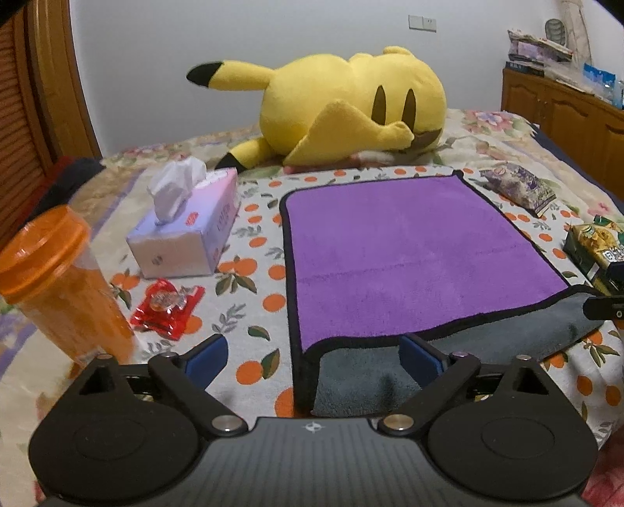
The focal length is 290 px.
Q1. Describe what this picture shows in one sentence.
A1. A gripper faces a purple and grey cloth with black edging on a fruit-patterned cover, surrounded by a tissue box, an orange-lidded container, snack packets and a large yellow plush toy.

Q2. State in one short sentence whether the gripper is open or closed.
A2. The gripper is open.

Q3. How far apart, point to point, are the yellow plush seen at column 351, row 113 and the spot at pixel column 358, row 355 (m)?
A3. roughly 0.369 m

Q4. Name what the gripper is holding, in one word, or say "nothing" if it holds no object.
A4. Nothing

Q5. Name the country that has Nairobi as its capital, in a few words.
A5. Kenya, in East Africa

